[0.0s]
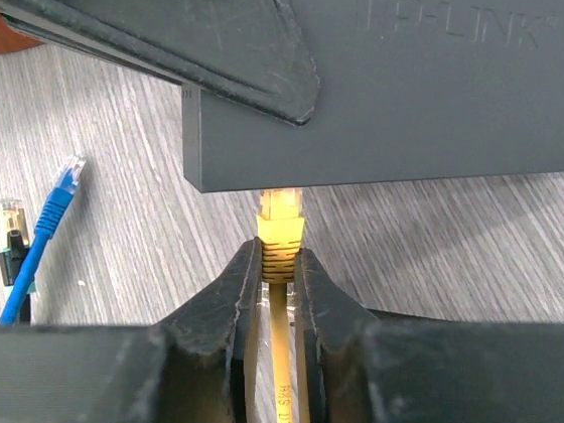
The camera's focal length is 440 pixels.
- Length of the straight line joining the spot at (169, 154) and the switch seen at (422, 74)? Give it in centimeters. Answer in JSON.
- {"value_cm": 13.9}
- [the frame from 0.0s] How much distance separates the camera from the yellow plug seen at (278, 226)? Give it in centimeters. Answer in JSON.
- {"value_cm": 13.9}
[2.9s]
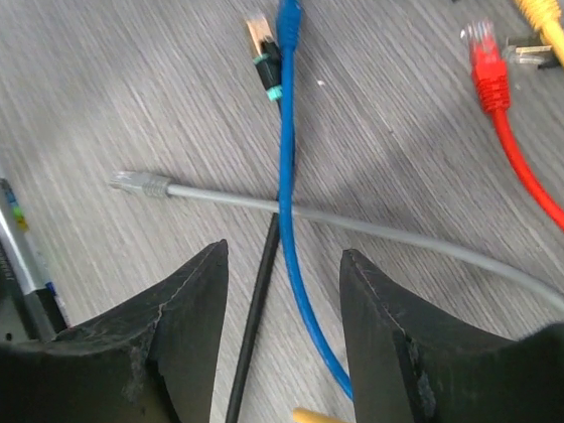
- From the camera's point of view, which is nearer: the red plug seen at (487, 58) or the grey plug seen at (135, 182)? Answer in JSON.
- {"value": "red plug"}
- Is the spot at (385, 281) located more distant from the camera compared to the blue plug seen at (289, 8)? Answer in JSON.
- {"value": false}
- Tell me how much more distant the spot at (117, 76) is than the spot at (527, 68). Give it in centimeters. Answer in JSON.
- {"value_cm": 7.9}
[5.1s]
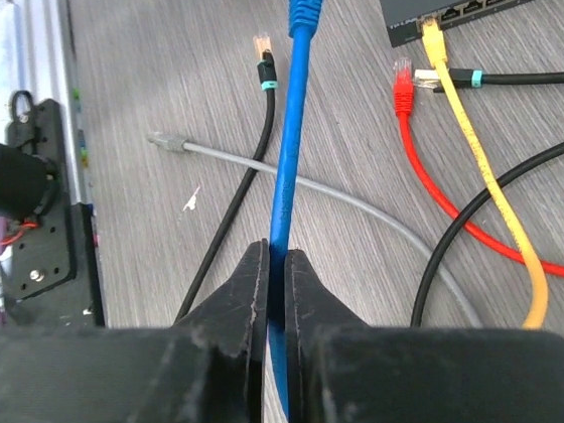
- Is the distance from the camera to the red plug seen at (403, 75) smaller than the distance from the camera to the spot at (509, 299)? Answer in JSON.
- {"value": false}
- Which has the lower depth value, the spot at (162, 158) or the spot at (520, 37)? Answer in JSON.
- {"value": "spot at (520, 37)"}
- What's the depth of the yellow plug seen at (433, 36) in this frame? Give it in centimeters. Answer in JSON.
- {"value_cm": 28.9}
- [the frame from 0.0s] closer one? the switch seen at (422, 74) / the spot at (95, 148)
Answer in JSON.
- {"value": "switch seen at (422, 74)"}
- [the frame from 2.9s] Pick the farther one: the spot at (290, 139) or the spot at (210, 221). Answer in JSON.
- {"value": "spot at (210, 221)"}
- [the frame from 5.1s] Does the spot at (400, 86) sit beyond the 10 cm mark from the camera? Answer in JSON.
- {"value": true}
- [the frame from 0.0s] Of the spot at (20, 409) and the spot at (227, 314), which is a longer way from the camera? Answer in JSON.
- {"value": "spot at (227, 314)"}
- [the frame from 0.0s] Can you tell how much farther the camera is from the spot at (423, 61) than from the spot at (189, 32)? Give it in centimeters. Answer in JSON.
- {"value_cm": 2.9}
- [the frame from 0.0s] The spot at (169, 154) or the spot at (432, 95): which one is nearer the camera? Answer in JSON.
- {"value": "spot at (432, 95)"}
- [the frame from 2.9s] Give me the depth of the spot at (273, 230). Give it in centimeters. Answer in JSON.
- {"value_cm": 23.3}
